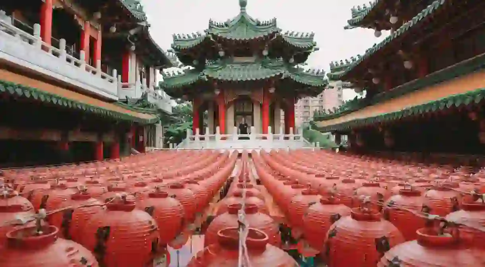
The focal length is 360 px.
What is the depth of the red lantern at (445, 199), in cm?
307.8
